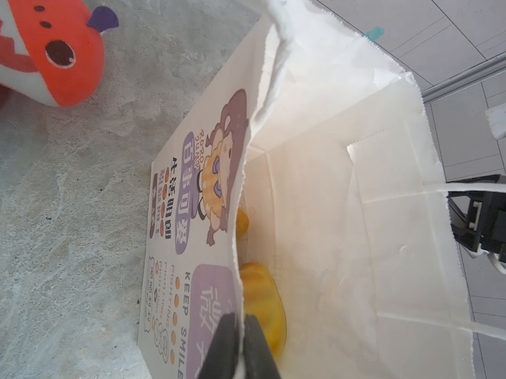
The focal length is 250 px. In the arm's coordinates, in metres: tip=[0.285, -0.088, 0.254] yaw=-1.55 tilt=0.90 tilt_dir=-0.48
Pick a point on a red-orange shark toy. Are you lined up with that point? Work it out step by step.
Red-orange shark toy: pixel (2, 25)
Going straight down, the gripper lands at: (202, 306)
Error right in the image ≈ -0.136 m
Error up in the image ≈ 0.198 m
Image right, in the arm's axes = (cos(yaw), sin(yaw)) = (cos(-1.55), sin(-1.55)) = (0.021, -1.000)
Image up, in the arm's axes = (-sin(yaw), cos(yaw)) = (1.000, 0.021)
Move = error right · image right + error up · image up = -0.136 · (0.021, -1.000) + 0.198 · (1.000, 0.021) = (0.195, 0.140) m
New position = tip + move = (0.285, -0.088) + (0.195, 0.140) = (0.480, 0.052) m
Distance to move = √(0.195² + 0.140²) = 0.240 m
Lined up (within 0.02 m)? 0.240 ≥ 0.02, so no
